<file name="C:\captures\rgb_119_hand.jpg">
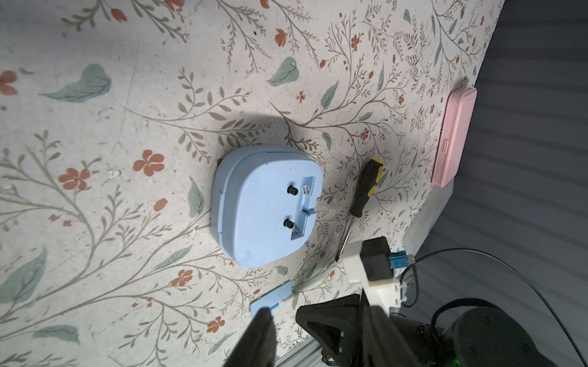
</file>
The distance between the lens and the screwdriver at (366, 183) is 13 inches.
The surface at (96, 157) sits 6 inches from the camera.
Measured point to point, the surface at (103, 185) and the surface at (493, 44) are 31 inches apart.
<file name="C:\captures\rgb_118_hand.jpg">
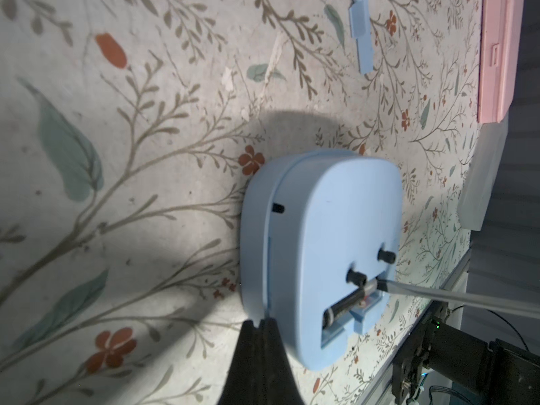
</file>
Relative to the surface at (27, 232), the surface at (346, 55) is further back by 3 inches.
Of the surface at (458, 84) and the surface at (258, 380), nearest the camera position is the surface at (258, 380).
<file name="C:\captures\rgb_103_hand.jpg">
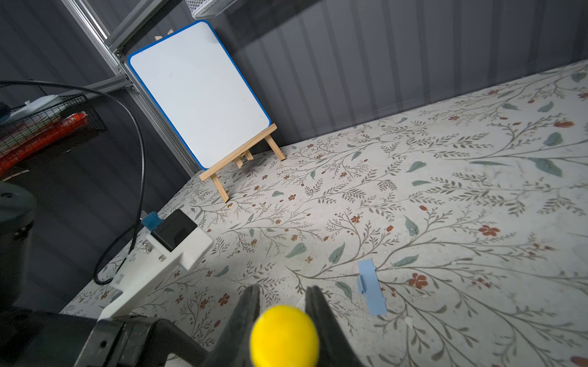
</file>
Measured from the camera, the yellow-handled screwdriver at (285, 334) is 2 inches away.
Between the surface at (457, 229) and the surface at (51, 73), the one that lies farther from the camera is the surface at (51, 73).
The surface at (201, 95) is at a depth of 20 inches.
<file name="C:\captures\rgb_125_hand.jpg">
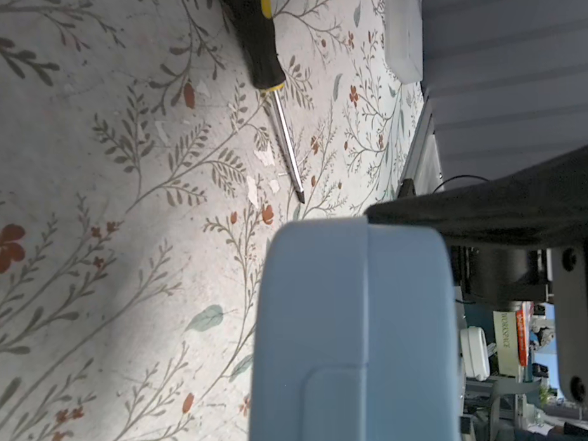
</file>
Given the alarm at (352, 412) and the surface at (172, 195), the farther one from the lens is the surface at (172, 195).
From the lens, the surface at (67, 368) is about 6 inches away.
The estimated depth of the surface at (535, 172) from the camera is 4 inches.
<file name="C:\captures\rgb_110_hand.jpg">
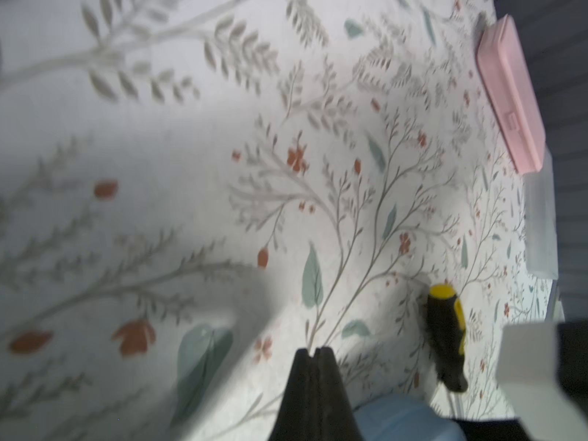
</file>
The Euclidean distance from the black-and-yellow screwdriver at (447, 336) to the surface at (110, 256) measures 8 inches.
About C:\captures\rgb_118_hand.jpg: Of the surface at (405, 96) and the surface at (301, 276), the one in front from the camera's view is the surface at (301, 276).
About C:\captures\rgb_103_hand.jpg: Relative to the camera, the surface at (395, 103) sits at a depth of 20 inches.
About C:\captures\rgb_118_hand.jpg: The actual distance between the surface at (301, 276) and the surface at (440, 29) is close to 11 inches.
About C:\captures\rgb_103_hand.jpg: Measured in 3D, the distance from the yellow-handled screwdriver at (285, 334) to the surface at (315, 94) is 23 inches.
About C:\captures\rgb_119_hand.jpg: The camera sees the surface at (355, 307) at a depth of 11 inches.
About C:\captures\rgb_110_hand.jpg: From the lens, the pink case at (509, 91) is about 12 inches away.
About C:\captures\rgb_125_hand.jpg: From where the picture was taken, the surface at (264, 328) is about 3 inches away.
